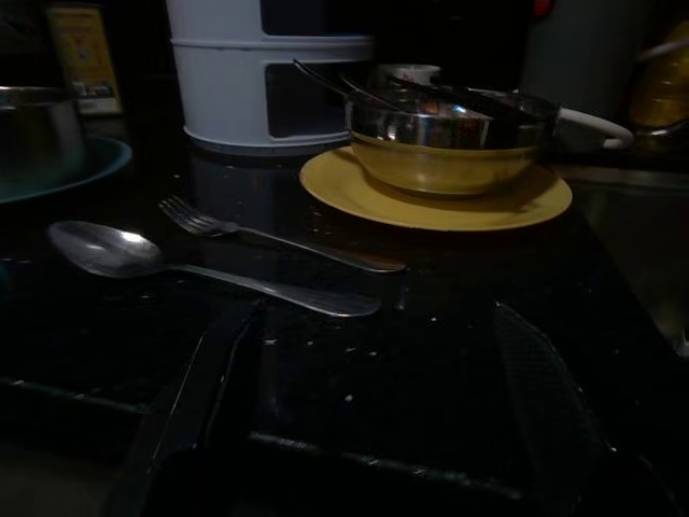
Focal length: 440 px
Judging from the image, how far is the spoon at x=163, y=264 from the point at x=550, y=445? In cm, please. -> 23.2 cm
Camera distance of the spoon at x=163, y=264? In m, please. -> 0.256 m
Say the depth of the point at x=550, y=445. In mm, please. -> 77 mm
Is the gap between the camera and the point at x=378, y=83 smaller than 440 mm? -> no
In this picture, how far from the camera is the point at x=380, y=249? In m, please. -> 0.282 m
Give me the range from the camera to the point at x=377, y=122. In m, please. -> 0.334 m
